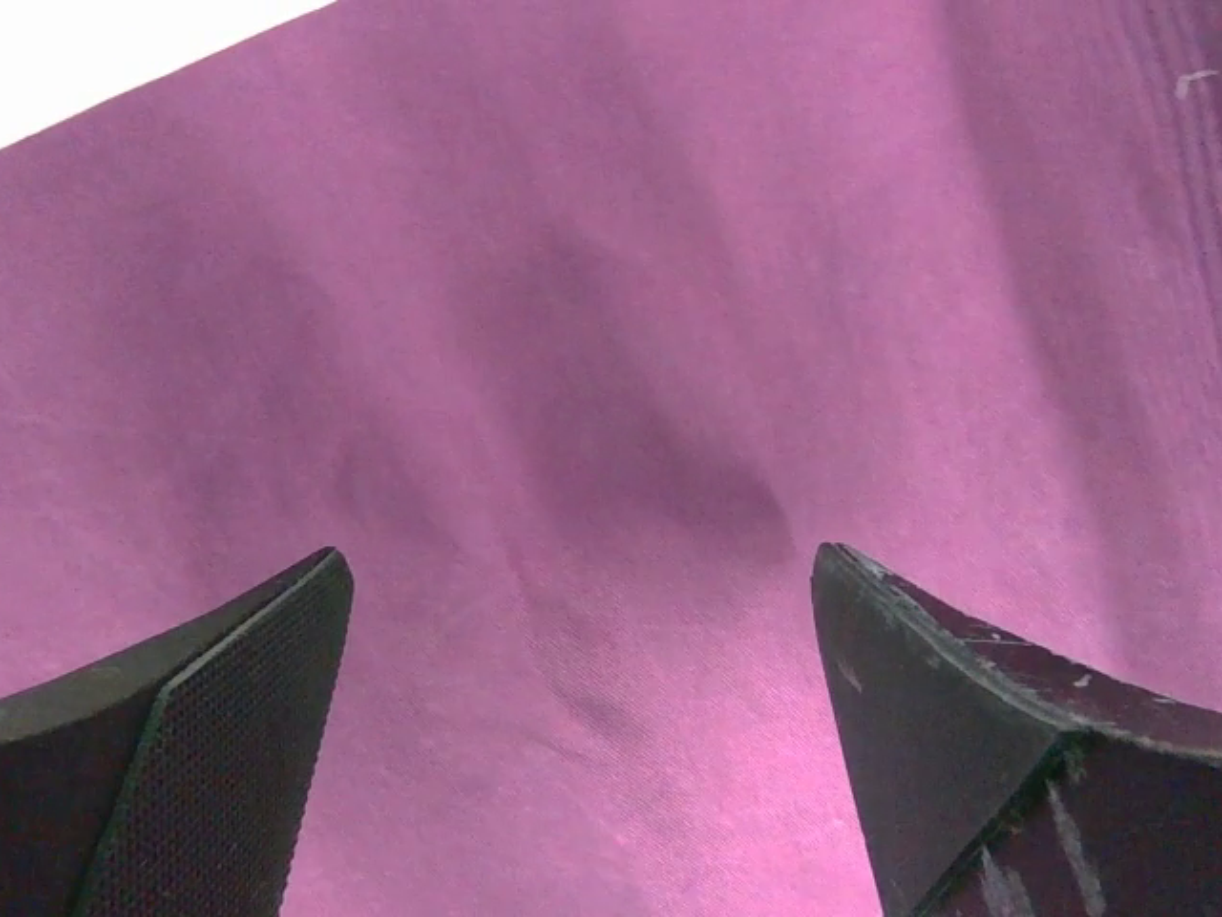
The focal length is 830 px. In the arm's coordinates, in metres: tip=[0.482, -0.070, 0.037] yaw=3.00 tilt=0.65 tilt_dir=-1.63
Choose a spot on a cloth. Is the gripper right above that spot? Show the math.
Cloth: pixel (581, 300)
Where the gripper would land: (585, 541)
Offset right in the image ≈ -0.001 m
Offset up in the image ≈ 0.047 m
Image right, in the arm's axes = (cos(yaw), sin(yaw)) = (cos(3.00), sin(3.00)) = (-0.990, 0.141)
Image up, in the arm's axes = (-sin(yaw), cos(yaw)) = (-0.141, -0.990)
Move = offset right · image right + offset up · image up = -0.001 · (-0.990, 0.141) + 0.047 · (-0.141, -0.990) = (-0.006, -0.047) m
New position = tip + move = (0.482, -0.070) + (-0.006, -0.047) = (0.476, -0.117) m
Distance to move = √((-0.006)² + (-0.047)²) = 0.047 m
Lined up (within 0.02 m)? 0.047 ≥ 0.02, so no
